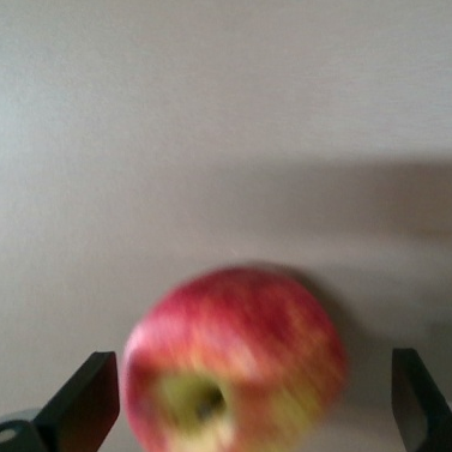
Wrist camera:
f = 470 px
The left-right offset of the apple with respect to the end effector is 0.4 centimetres left.
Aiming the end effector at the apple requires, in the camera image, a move up.
